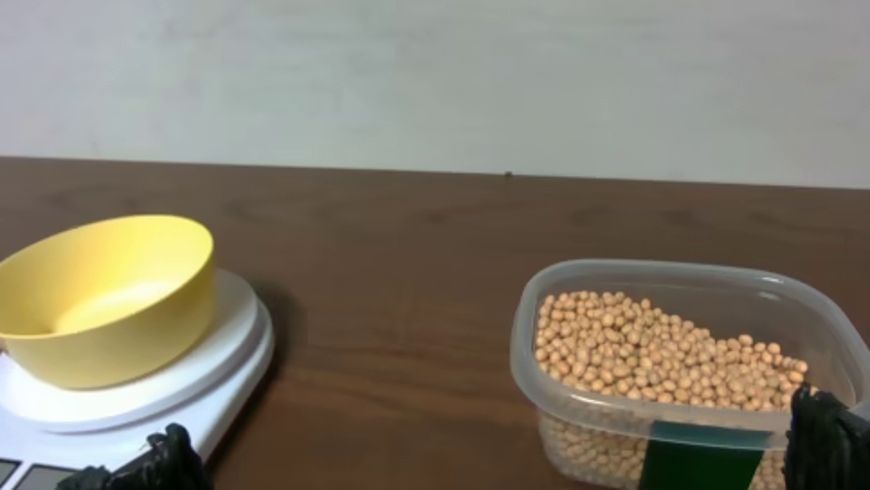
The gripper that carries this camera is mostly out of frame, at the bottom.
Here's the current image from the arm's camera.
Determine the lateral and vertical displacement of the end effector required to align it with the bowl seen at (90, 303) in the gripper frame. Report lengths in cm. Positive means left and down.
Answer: [23.4, 9.7]
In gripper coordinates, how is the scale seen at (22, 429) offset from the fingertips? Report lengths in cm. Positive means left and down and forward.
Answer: [23.4, 13.1, 16.1]
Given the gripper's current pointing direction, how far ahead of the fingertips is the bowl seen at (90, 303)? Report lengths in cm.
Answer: 23.5
